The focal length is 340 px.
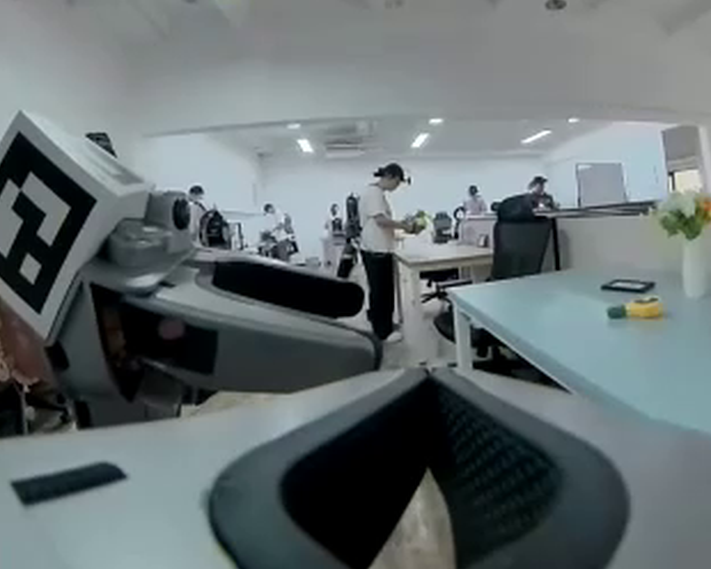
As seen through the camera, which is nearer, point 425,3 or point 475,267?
point 475,267

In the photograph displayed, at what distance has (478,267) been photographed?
98.94 inches

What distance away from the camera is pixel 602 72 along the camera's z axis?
295.1cm

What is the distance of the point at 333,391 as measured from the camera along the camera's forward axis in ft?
0.328

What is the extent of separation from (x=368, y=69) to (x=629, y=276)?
3.070 meters

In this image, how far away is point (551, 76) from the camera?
300.8cm

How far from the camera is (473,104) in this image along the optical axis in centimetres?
310.8

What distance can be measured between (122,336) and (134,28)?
430.0 cm

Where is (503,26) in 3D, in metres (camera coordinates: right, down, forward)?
(1.568, -2.845, 2.910)

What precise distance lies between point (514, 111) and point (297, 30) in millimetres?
2504

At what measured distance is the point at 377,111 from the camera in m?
3.141

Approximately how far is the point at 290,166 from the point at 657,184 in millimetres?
5915

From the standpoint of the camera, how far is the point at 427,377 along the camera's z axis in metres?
0.106

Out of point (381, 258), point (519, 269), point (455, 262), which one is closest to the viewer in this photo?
point (519, 269)

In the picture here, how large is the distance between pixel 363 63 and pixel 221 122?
1.560 meters

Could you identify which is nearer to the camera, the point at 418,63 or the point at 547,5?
the point at 547,5

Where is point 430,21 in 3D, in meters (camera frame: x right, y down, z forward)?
(0.696, -2.765, 2.935)

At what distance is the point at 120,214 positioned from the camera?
0.144 m

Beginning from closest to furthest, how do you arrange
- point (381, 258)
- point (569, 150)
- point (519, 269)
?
1. point (519, 269)
2. point (381, 258)
3. point (569, 150)

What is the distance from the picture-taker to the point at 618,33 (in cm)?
279.5

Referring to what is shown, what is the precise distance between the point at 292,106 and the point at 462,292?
2.750 meters

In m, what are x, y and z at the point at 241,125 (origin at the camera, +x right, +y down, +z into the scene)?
(-1.189, -1.530, 3.227)

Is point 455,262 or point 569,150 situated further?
point 569,150
